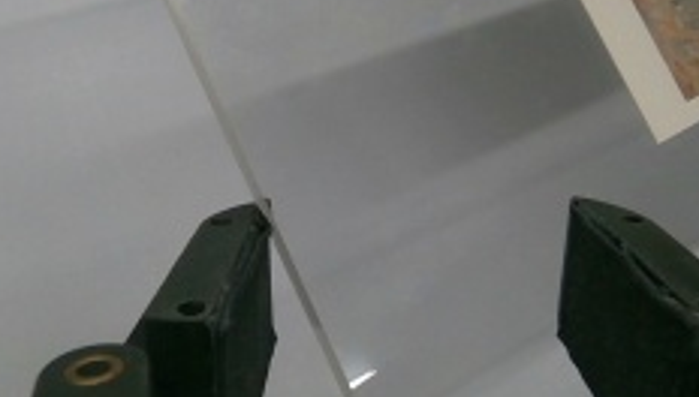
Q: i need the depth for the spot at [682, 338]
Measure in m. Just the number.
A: 0.071
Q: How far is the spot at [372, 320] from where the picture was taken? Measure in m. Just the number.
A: 0.175
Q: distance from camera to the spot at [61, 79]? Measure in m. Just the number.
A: 0.208
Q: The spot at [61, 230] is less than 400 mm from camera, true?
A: yes
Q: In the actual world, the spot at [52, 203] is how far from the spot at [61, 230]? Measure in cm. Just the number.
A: 1.0
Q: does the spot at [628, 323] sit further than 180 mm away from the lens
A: no
